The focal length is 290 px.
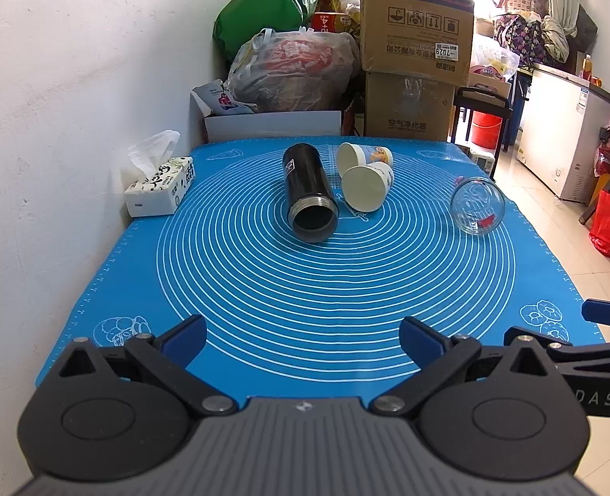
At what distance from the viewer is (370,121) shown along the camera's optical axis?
743mm

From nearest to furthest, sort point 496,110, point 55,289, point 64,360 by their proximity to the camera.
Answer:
point 64,360 → point 55,289 → point 496,110

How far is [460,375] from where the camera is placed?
73mm

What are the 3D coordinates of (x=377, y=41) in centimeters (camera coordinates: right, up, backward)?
(16.5, 46.9, -52.8)

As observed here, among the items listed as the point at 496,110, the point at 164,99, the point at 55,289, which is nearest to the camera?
the point at 55,289

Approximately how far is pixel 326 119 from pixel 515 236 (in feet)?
1.676

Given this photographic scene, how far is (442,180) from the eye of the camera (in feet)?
1.705

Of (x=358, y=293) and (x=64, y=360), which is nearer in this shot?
(x=64, y=360)

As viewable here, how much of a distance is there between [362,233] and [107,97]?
0.462m

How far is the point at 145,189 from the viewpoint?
0.418 metres

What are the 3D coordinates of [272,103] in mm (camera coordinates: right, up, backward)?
(-84, 380, -700)

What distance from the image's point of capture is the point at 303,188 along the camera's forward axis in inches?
14.64

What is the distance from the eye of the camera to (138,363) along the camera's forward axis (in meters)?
0.075

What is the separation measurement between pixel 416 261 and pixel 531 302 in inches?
6.46

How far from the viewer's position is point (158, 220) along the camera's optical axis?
44.2cm

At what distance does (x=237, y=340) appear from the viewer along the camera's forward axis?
0.270 metres

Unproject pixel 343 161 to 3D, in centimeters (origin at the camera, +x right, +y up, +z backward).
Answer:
(6.8, 15.3, -50.0)

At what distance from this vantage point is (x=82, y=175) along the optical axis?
32.8 cm

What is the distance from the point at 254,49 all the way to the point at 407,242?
0.692 m

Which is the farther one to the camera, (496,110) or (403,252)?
(496,110)

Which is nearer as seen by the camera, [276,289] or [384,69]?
[276,289]

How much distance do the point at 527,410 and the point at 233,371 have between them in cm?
24.1

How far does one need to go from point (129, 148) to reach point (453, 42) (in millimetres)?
716
